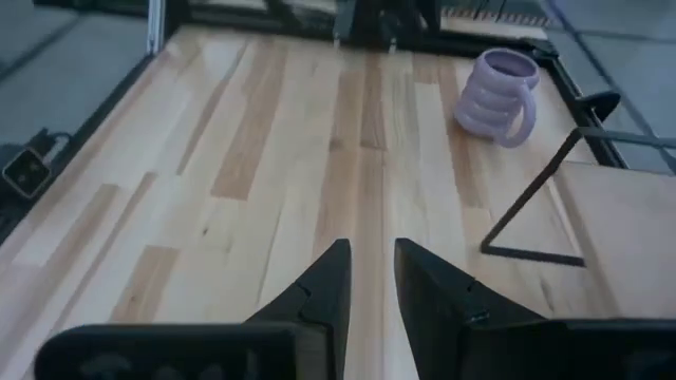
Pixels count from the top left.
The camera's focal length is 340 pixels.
If you swept your gaze across the photo from one side edge to the other, which edge, left or right, should you start from to reach the handle as late as possible?

left

If I flick the mug sideways toward whichever left-or-right border of the image is farthest, does it go right or left?

left

Of the two upright gridlines in a rule-of-thirds overlay, which one, right or left, is closer to the mug?

right

A caption banner slides in from one edge of the photo. From which edge, bottom or top, must it come to cover the handle before the mug?

bottom

